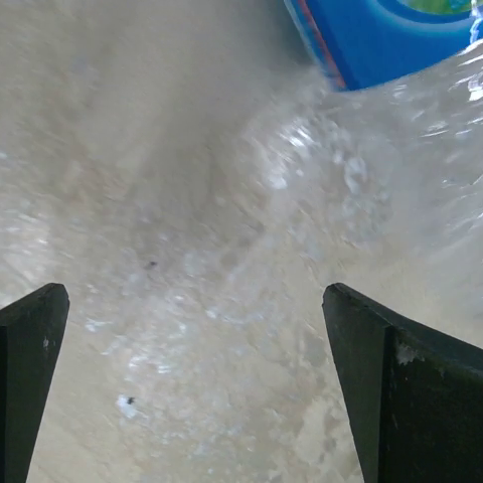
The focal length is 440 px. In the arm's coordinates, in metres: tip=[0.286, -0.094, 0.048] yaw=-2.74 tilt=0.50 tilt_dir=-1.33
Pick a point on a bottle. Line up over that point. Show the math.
Bottle: at (459, 70)
Spot straight below the gripper: (188, 251)
Error right in the image: about 0.105 m
Error up in the image: about 0.071 m
Image right, in the arm's axes = (cos(yaw), sin(yaw)) = (cos(-2.74), sin(-2.74)) = (-0.920, -0.391)
Image up, in the arm's axes = (-sin(yaw), cos(yaw)) = (0.391, -0.920)
Move = error right * image right + error up * image up = 0.105 * (-0.920, -0.391) + 0.071 * (0.391, -0.920) = (-0.069, -0.106) m
New position = tip + move = (0.286, -0.094) + (-0.069, -0.106) = (0.217, -0.200) m
Distance to move = sqrt((-0.069)^2 + (-0.106)^2) = 0.126 m
Lined up before moving (within 0.02 m)? 0.126 >= 0.02, so no
